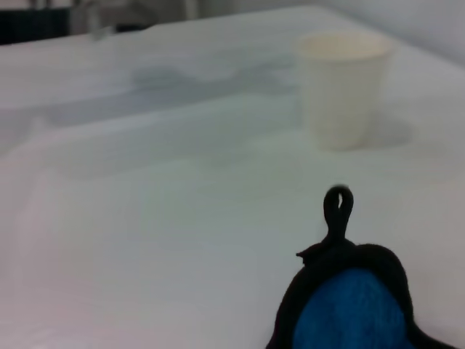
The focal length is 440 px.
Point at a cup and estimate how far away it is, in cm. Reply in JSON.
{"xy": [343, 65], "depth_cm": 30.8}
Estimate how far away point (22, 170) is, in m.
0.364
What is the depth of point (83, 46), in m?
0.635
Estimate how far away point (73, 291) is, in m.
0.252
